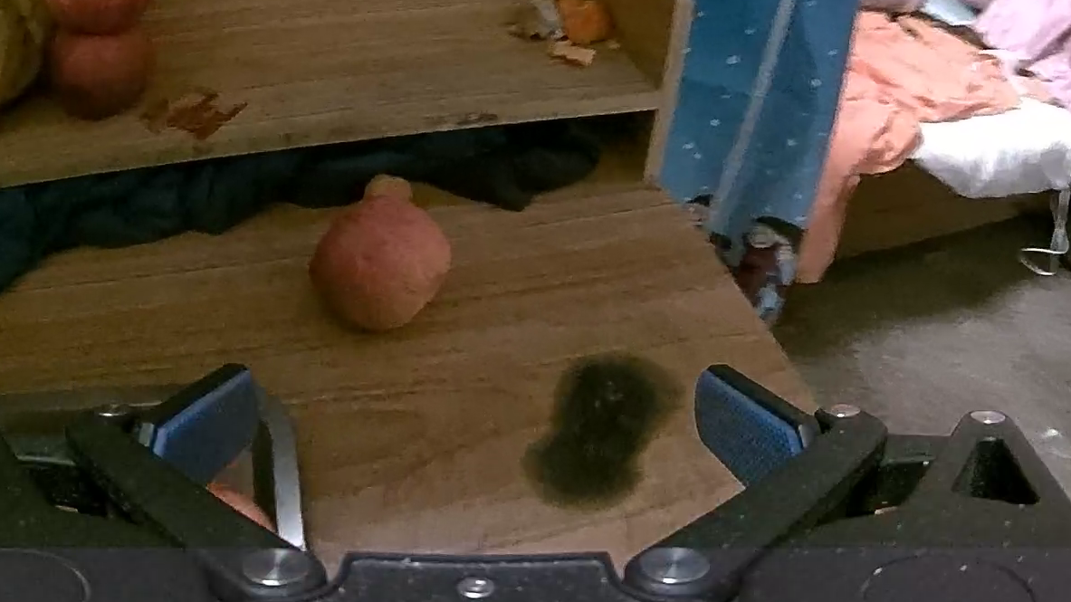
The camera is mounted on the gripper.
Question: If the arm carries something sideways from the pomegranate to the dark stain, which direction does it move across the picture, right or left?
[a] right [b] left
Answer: [a]

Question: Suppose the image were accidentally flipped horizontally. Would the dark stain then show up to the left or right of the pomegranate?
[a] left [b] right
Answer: [a]

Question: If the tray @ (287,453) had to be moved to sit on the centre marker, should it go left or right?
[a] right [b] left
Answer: [a]

